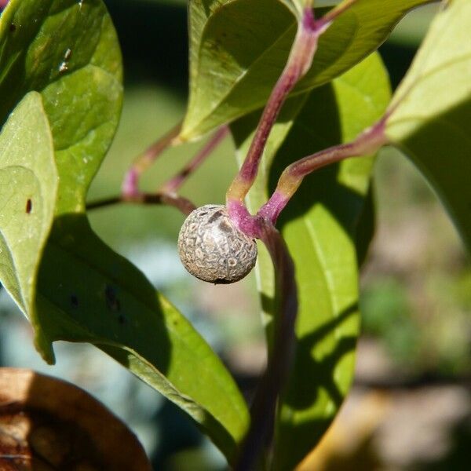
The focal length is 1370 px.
point-to-point distance the vine stem at <276, 100>–the purple stem at <319, 162>: 0.9 centimetres
depth reading for the purple stem at <319, 162>: 16.0 centimetres
depth to the textured seed capsule: 15.6 centimetres
camera range to the point at <308, 125>: 21.0 centimetres
deeper of the sunlit leaf at <319, 246> and the vine stem at <276, 100>: The sunlit leaf
the point at <284, 318> depth value: 15.1 centimetres
the point at <218, 261> observed depth: 15.6 centimetres
camera depth of the point at <336, 364>: 20.8 centimetres
